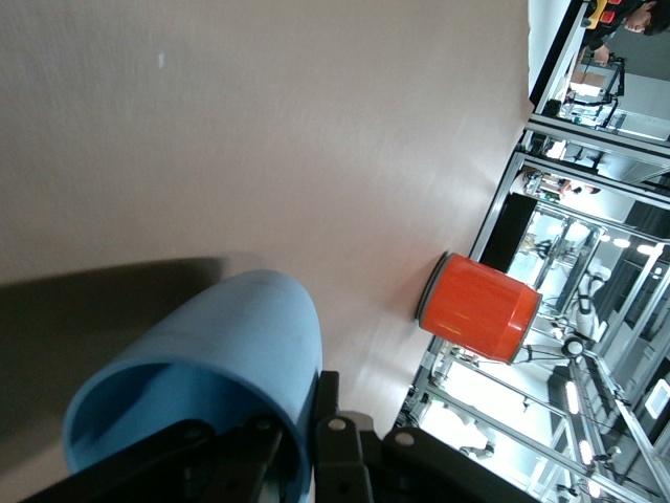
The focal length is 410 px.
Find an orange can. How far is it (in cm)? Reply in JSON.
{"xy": [473, 306], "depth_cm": 76.5}
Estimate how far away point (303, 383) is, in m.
0.134
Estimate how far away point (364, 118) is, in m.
0.281
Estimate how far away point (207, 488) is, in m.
0.085
